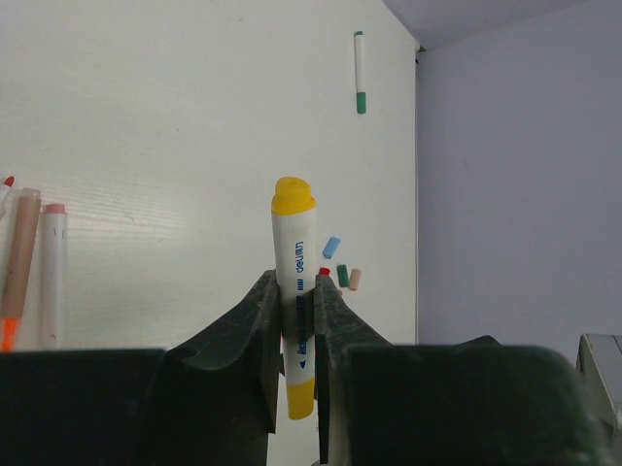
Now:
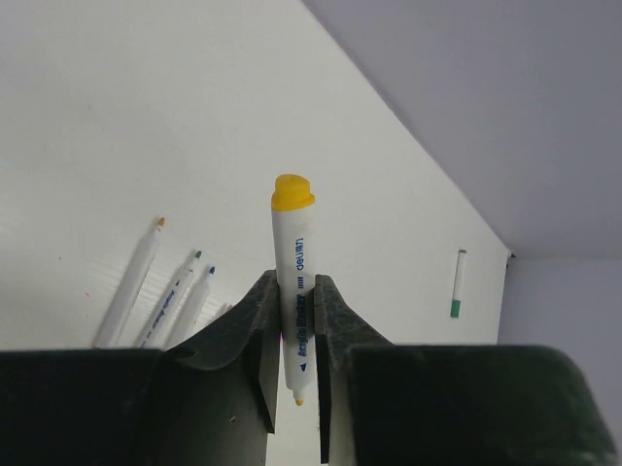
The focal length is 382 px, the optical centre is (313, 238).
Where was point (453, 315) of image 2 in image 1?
[360, 110]
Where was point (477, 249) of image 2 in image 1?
[378, 35]
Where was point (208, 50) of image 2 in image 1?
out of view
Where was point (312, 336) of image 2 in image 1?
moved
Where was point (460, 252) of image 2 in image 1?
[356, 35]
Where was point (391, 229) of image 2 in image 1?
out of view
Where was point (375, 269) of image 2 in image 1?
[242, 46]
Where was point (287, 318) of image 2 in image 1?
moved
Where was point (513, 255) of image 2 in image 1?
[422, 48]
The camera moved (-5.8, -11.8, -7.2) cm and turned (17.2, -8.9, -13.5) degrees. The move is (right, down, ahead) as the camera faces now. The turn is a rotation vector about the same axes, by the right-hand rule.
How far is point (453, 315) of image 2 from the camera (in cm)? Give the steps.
In image 1: (360, 110)
Lens distortion: small
Without the rotation = (360, 110) rotated by (-17.2, 8.9, 13.5) degrees = (433, 247)
Parallax in y = 247 − 315 = -68 px
Pixels from centre = 247 − 238 = 9 px
Depth = (focal length × move down − pixels from centre × move ahead) / parallax = (382 × (-11.8) − 9 × (-7.2)) / (-68) = (-4507.6 − (-64.8)) / (-68) = -4442.8 / (-68) = 65.3 cm
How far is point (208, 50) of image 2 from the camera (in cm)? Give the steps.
In image 1: out of view, so can't triangulate
Depth ≈ 33.9 cm
